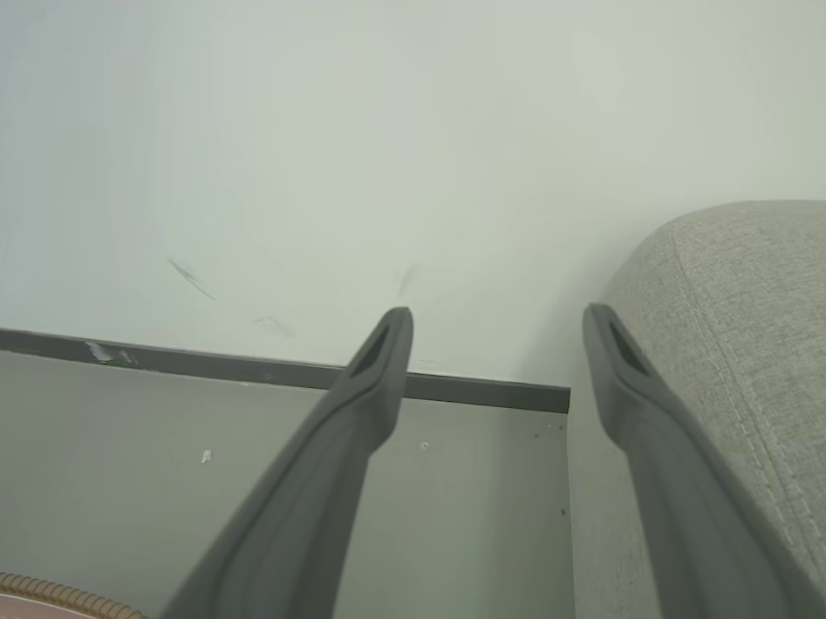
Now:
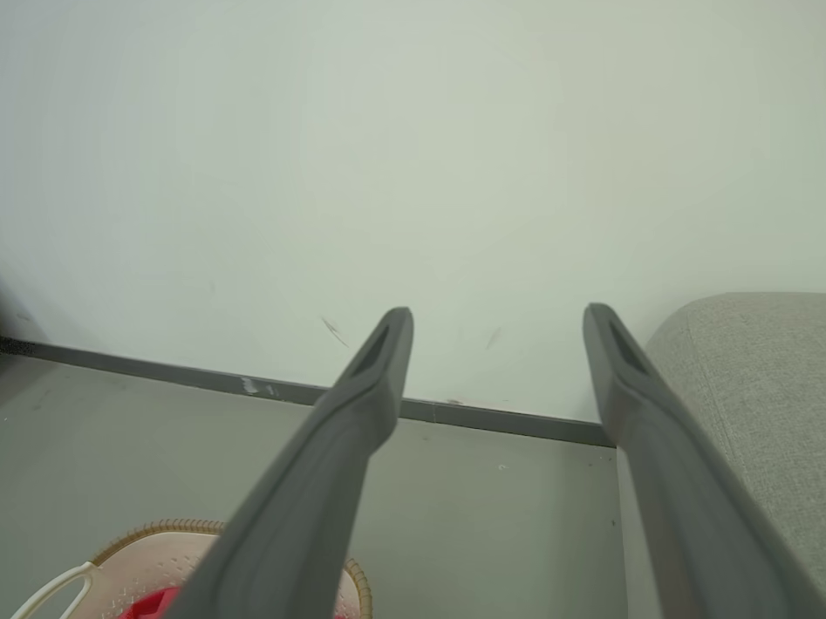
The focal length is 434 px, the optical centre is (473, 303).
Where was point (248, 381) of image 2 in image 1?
[95, 346]
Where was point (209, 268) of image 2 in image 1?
[6, 193]
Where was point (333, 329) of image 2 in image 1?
[190, 275]
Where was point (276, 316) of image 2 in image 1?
[110, 259]
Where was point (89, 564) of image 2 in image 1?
out of view
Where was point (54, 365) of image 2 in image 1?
out of view
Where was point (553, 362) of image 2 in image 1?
[485, 311]
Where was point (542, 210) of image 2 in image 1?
[457, 81]
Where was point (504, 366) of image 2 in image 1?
[422, 318]
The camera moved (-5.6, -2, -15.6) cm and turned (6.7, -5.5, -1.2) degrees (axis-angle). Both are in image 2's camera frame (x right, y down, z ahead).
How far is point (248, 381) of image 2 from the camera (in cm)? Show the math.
In image 1: (95, 346)
Lens distortion: too large to triangulate
Estimated depth ~ 78.2 cm
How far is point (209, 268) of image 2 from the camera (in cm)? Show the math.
In image 1: (6, 193)
Lens distortion: too large to triangulate
Estimated depth ~ 66.3 cm
